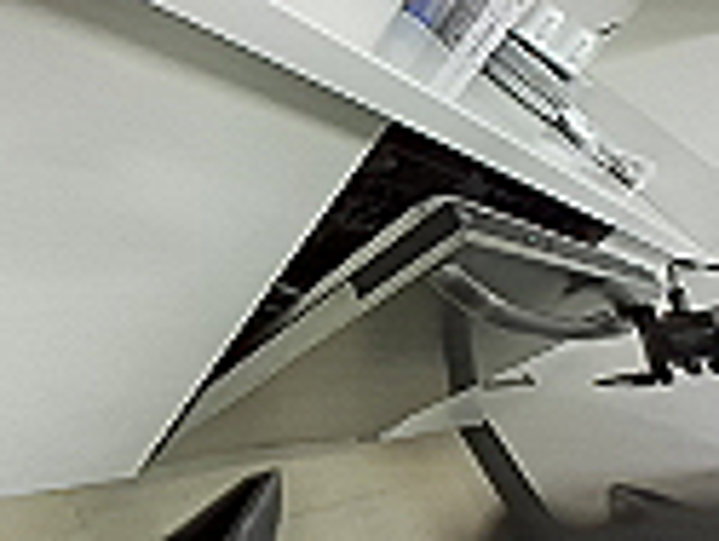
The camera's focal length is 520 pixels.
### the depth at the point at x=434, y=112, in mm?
423 mm or so.

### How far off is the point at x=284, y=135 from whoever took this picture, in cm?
41.5 cm, roughly.

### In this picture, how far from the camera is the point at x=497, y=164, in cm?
Maybe 49.6 cm.

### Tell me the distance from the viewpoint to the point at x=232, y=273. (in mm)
Maybe 516 mm.

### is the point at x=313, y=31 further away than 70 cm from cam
no

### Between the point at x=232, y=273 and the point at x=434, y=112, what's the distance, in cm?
It comes to 24.6 cm.

